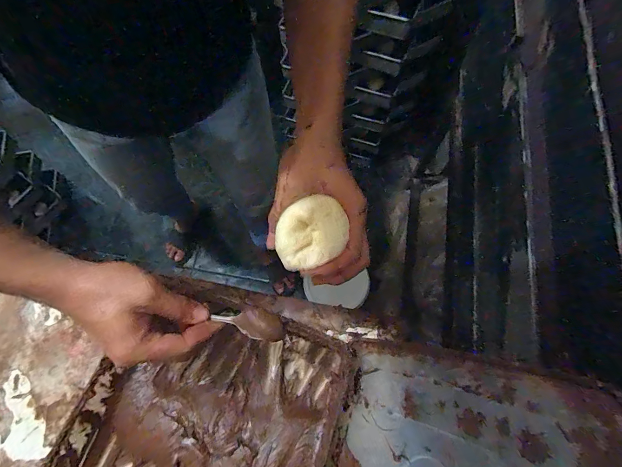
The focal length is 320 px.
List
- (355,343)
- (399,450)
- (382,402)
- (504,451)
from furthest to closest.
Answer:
1. (355,343)
2. (382,402)
3. (399,450)
4. (504,451)

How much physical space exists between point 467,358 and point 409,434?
0.097 meters

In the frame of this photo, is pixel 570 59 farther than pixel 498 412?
Yes

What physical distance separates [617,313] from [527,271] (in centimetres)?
10.0

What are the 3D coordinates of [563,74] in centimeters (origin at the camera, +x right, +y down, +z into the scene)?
(28.7, -18.1, 37.0)

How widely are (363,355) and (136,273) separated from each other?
27.7cm

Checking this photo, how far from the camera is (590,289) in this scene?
0.960 ft

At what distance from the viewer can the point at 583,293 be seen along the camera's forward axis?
302 millimetres

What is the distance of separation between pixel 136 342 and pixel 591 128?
461 millimetres

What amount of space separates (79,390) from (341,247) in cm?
42.6

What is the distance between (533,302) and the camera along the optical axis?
35.6cm

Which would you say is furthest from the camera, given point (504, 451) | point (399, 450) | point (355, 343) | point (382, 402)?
point (355, 343)

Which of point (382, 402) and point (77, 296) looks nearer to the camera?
point (77, 296)

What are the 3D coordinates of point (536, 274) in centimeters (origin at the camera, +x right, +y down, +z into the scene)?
(24.6, 4.5, 35.5)

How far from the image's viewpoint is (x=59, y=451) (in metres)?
0.357

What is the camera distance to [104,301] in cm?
27.0

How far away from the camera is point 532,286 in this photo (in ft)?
1.171

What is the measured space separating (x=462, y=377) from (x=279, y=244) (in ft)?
0.712

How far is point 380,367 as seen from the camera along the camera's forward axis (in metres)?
0.384

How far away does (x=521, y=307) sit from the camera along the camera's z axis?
371mm

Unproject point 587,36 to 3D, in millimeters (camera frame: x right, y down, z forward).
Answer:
(282, -200, 331)

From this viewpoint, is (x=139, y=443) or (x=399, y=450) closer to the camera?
(x=399, y=450)

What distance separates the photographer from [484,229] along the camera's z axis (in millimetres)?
451
